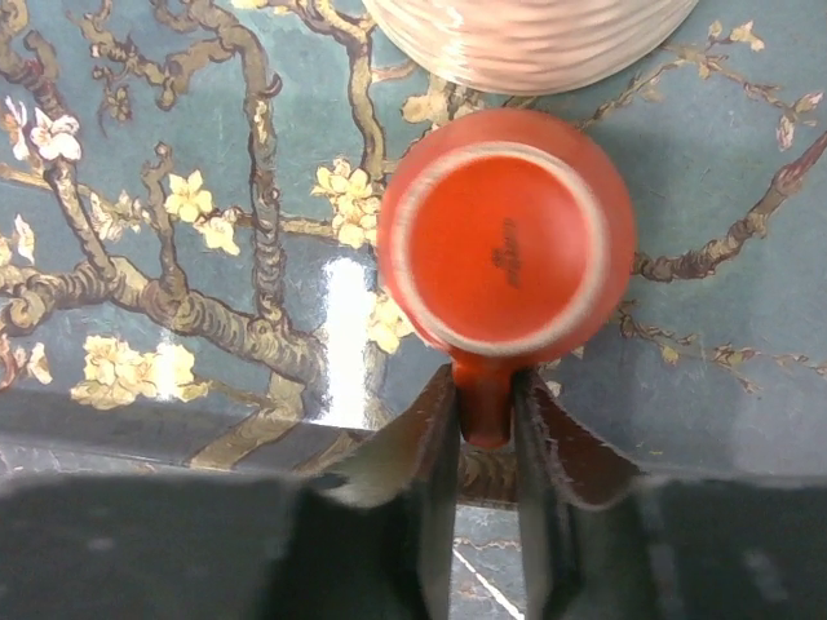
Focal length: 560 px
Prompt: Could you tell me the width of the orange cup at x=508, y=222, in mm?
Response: 52 millimetres

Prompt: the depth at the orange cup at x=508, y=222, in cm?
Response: 11.1 centimetres

